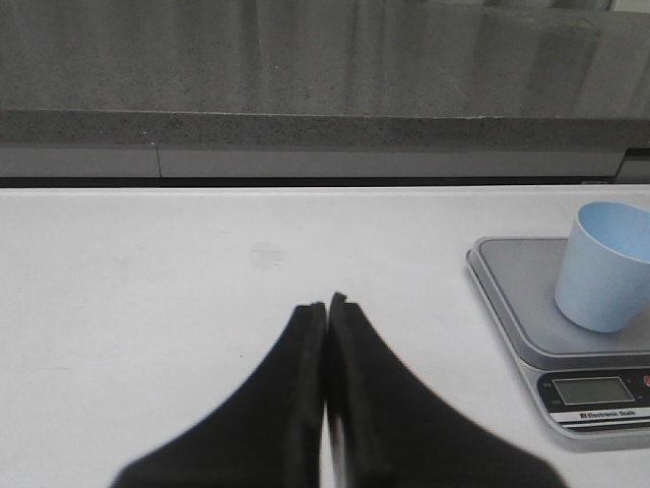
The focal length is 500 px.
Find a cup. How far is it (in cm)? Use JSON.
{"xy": [603, 280], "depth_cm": 36.0}
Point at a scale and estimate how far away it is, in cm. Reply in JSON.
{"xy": [585, 376], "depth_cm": 37.9}
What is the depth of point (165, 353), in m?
0.382
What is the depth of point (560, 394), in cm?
36.5
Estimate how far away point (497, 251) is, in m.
0.466
